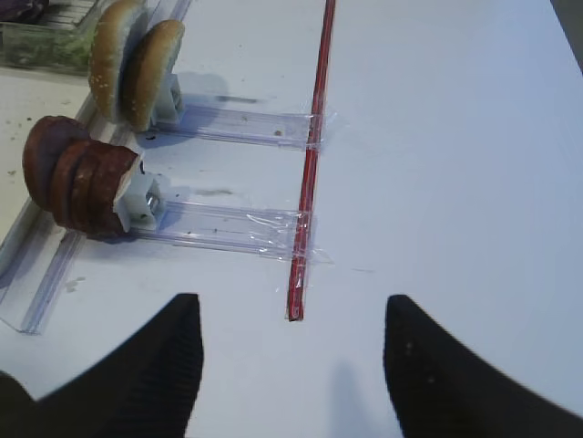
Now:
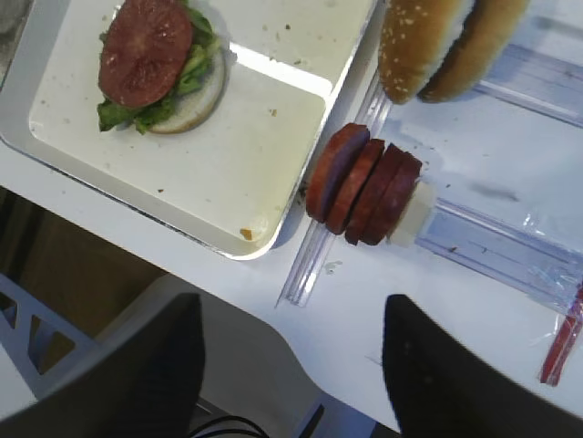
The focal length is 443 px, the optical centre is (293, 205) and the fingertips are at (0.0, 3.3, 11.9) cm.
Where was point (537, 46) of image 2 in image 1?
[221, 107]
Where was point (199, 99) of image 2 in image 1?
out of view
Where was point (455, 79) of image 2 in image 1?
[145, 81]
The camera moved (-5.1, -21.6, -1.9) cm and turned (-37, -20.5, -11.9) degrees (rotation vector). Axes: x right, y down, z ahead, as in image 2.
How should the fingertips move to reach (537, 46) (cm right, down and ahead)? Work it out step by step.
Match in image 1: (221, 107)
Lens distortion: small
With the camera's turn undone = (221, 107) rotated by (37, 20.5, 11.9) degrees = (468, -323)
Parallax in y = -323 - 46 = -369 px
Pixels from centre = -323 - 205 = -528 px
Depth = (focal length · move down - pixels from centre · move ahead) / parallax = (443 · (-21.6) - (-528) · (-1.9)) / (-369) = (-9568.8 - 1003.2) / (-369) = -10572 / (-369) = 28.7 cm
Right of the camera ≈ 15.6 cm
Down from the camera ≈ -10.2 cm
From the fingertips = (right, down, depth) - fingertips = (15.6, -10.2, 28.7) - (0.0, 3.3, 11.9) = (15.6, -13.5, 16.8) cm
Between the fingers? no
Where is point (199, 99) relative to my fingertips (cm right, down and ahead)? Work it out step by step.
Match in image 1: out of view, so can't triangulate
Estimated depth ≈ 32.4 cm
Right of the camera ≈ -6.8 cm
Down from the camera ≈ -7.6 cm
From the fingertips = (right, down, depth) - fingertips = (-6.8, -7.6, 32.4) - (0.0, 3.3, 11.9) = (-6.8, -10.9, 20.5) cm
Between the fingers? no
